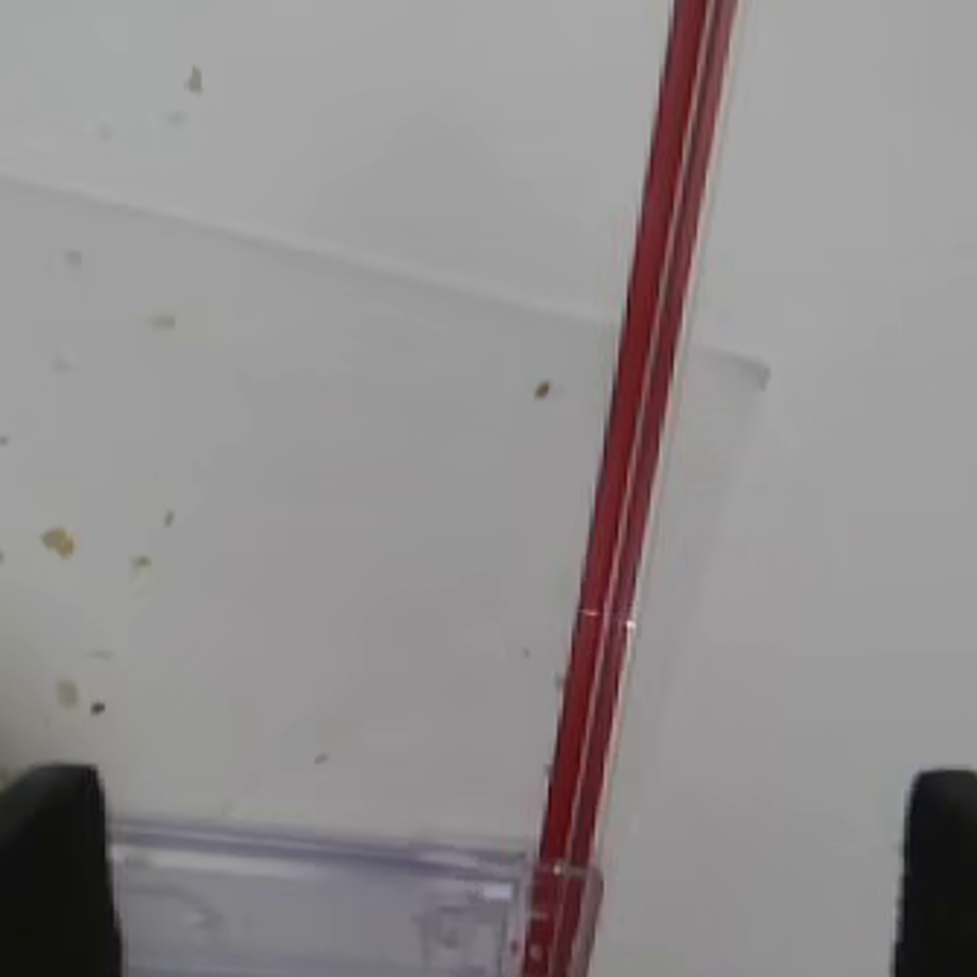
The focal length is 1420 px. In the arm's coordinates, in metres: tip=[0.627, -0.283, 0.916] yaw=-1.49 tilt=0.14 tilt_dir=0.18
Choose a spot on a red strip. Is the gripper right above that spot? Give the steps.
Red strip: at (543, 975)
Spot straight below the gripper: (514, 477)
Error right in the image ≈ 0.007 m
Error up in the image ≈ -0.104 m
Image right, in the arm's axes = (cos(yaw), sin(yaw)) = (cos(-1.49), sin(-1.49)) = (0.081, -0.997)
Image up, in the arm's axes = (-sin(yaw), cos(yaw)) = (0.997, 0.081)
Move = error right × image right + error up × image up = 0.007 × (0.081, -0.997) + (-0.104) × (0.997, 0.081) = (-0.103, -0.015) m
Target = tip + move = (0.627, -0.283) + (-0.103, -0.015) = (0.524, -0.298) m
Distance to move = √((-0.103)² + (-0.015)²) = 0.104 m
Lined up (within 0.02 m)? 0.104 ≥ 0.02, so no
